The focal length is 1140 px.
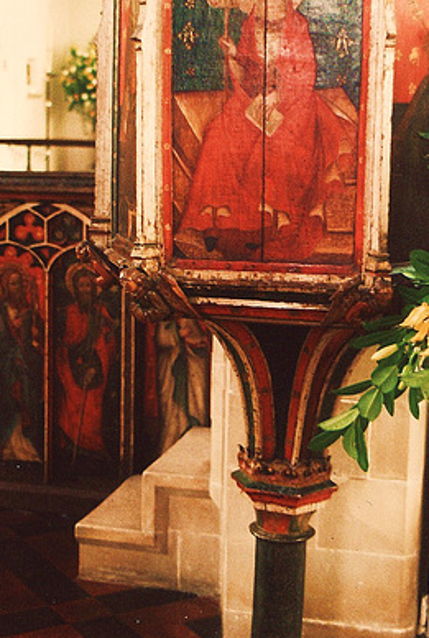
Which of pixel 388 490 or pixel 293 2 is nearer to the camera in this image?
pixel 293 2

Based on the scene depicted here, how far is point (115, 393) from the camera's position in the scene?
4.58 metres

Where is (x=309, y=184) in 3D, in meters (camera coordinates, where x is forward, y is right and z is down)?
(2.31, 0.19, -0.27)

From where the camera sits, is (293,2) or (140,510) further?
(140,510)

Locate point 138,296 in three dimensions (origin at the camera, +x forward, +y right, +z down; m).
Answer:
(2.39, -0.16, -0.05)

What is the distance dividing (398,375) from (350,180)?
0.41 m

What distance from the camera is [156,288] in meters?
2.37

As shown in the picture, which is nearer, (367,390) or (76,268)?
(367,390)

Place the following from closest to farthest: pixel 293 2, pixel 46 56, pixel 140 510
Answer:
pixel 293 2
pixel 140 510
pixel 46 56

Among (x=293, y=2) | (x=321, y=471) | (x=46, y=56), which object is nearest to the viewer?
(x=293, y=2)

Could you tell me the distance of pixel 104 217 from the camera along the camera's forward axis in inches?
110

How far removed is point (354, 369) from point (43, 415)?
1943 mm

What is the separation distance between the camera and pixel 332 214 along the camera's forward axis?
2.31m

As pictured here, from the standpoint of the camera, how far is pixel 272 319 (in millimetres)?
2386

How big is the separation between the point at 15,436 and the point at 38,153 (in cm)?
954

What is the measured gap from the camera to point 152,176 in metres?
2.36

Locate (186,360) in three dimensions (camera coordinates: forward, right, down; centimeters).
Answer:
(446, -11, 16)

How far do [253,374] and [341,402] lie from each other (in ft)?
1.71

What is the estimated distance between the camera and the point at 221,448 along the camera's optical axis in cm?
361

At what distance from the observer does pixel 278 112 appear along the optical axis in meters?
2.30

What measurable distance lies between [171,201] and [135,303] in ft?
0.76

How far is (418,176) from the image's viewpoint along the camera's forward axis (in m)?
2.45

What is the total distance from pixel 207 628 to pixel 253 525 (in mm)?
972
